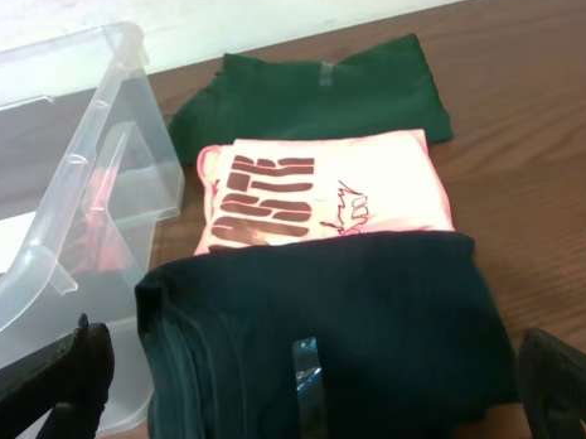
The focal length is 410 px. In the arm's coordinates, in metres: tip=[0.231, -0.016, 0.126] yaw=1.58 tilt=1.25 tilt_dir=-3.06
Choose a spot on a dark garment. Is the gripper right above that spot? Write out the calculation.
Dark garment: pixel (366, 96)
Going straight down, the gripper lands: below the image
Gap right in the image ≈ 0.025 m
Gap up in the image ≈ 0.323 m
Image right, in the arm's axes = (cos(yaw), sin(yaw)) = (cos(1.58), sin(1.58)) = (-0.009, 1.000)
Image up, in the arm's axes = (-sin(yaw), cos(yaw)) = (-1.000, -0.009)
Move = gap right × image right + gap up × image up = 0.025 × (-0.009, 1.000) + 0.323 × (-1.000, -0.009) = (-0.323, 0.022) m
Target = tip + move = (0.231, -0.016) + (-0.323, 0.022) = (-0.092, 0.006) m
Length of the move = √((-0.323)² + 0.022²) = 0.324 m
Lined up (within 0.02 m)? 0.324 ≥ 0.02, so no
